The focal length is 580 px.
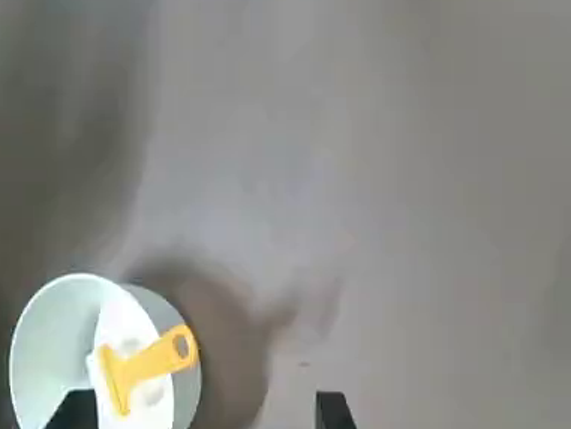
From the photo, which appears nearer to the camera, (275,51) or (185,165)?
(275,51)

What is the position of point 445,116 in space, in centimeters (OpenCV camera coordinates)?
(7.3, -4.5, 27.3)

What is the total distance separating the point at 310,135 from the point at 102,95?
0.146m

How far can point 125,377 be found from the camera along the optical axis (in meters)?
0.310

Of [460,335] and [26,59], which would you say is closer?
[460,335]

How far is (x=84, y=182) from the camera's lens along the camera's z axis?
0.364m

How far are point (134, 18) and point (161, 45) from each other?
29 millimetres

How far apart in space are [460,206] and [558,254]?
4.4 cm

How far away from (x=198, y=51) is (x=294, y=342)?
0.562 ft

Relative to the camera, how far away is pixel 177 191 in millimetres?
334

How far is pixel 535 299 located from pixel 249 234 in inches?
5.55

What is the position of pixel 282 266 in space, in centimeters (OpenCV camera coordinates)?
(-0.2, 2.7, 30.5)

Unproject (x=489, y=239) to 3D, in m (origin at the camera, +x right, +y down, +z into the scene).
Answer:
(0.090, 0.011, 0.264)

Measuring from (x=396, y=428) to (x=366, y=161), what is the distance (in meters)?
0.128

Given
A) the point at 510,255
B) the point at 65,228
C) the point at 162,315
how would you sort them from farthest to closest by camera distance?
1. the point at 65,228
2. the point at 162,315
3. the point at 510,255

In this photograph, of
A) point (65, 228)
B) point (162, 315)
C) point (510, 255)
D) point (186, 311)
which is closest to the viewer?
point (510, 255)

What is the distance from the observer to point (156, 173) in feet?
1.117

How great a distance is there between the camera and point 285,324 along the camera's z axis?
304 millimetres

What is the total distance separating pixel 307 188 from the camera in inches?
11.82

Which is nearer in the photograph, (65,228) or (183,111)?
(183,111)

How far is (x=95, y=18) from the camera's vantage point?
0.364 m

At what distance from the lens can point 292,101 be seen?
0.305 metres

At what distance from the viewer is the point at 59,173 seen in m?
0.374
